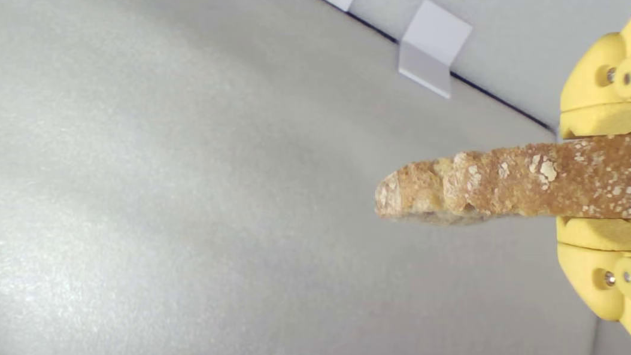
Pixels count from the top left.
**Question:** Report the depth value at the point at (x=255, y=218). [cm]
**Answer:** Around 47.7 centimeters

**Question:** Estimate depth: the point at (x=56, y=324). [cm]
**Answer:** Around 38.9 centimeters

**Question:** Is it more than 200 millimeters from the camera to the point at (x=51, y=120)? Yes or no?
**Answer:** Yes

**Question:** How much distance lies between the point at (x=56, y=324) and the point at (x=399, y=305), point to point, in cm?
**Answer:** Around 33.1 centimeters

